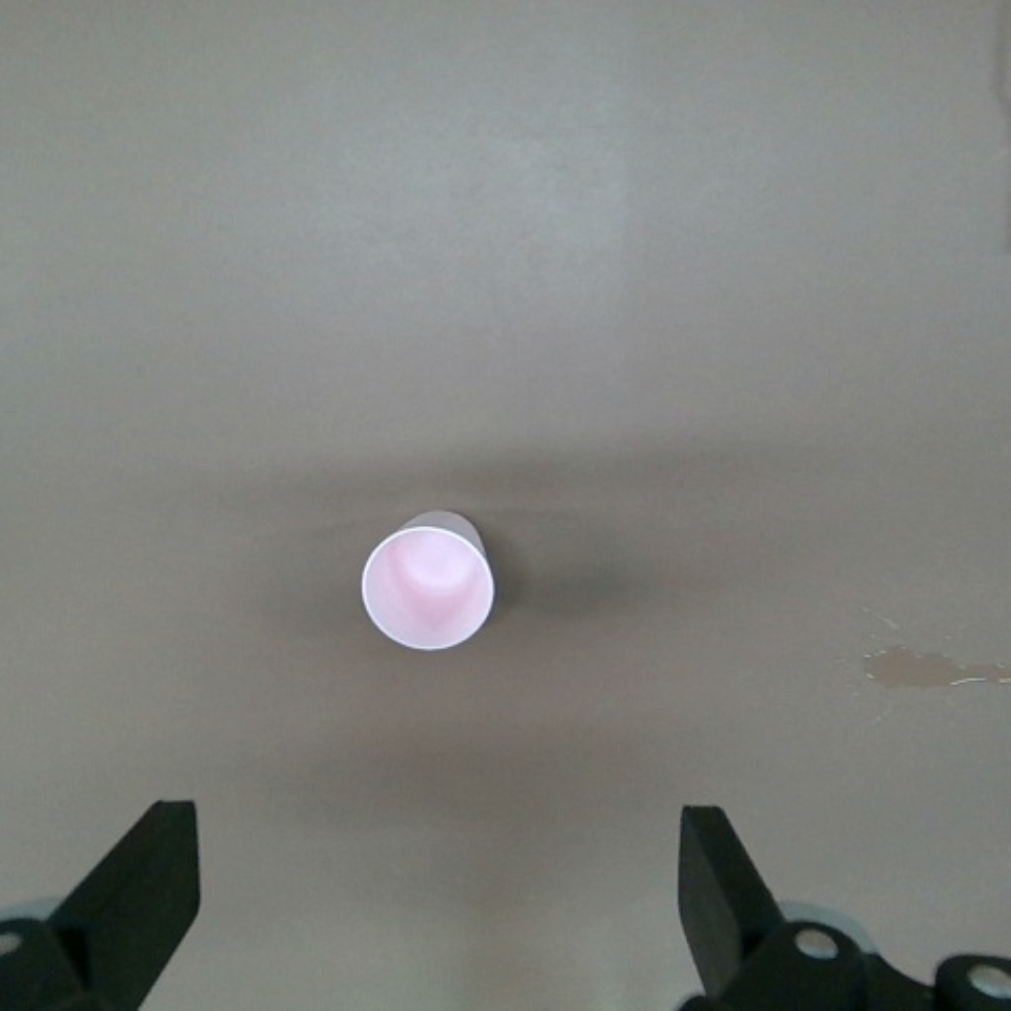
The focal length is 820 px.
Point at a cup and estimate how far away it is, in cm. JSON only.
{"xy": [428, 586], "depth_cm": 53.5}
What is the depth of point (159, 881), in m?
0.133
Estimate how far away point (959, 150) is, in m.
0.483
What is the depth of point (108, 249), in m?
0.506
